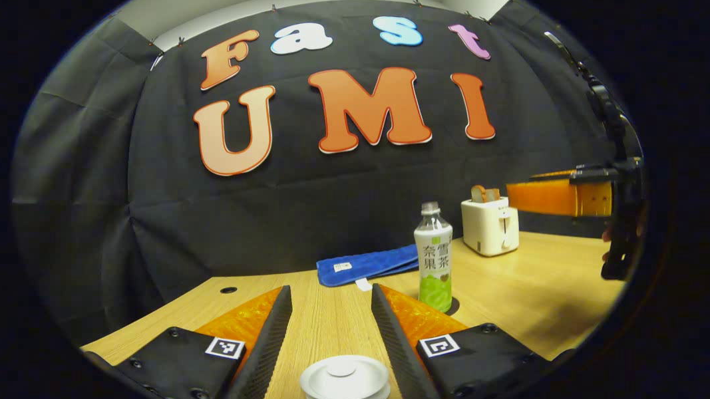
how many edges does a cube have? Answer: 12 edges
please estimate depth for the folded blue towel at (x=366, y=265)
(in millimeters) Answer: Looks like 597 millimetres.
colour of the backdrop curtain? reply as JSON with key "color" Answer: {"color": "black"}
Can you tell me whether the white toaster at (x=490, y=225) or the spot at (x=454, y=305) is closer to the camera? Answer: Should be the spot at (x=454, y=305).
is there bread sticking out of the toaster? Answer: yes, there is
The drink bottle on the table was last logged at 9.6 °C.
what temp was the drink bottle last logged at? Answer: 9.6 °C
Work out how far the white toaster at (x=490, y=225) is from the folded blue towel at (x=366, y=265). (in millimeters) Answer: Around 373 millimetres, point to point.
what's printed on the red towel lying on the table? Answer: the towel is blue, not red
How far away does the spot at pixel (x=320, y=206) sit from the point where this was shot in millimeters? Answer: 649 millimetres.
